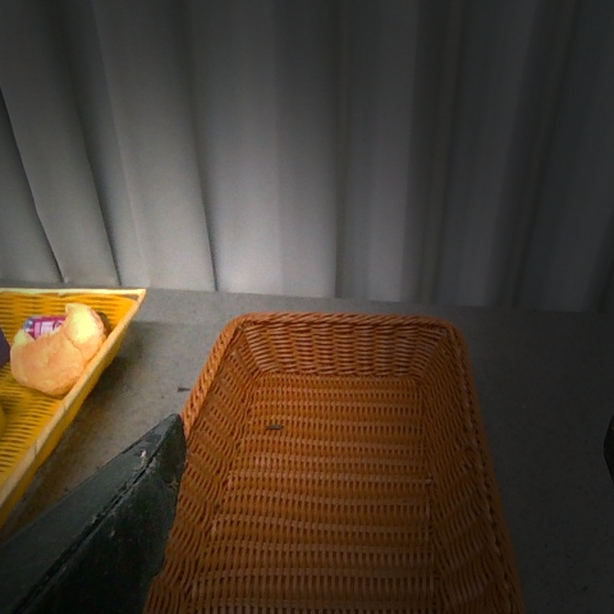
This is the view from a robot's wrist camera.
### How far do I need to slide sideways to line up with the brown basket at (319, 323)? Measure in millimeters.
35 mm left

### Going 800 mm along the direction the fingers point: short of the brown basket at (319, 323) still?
No

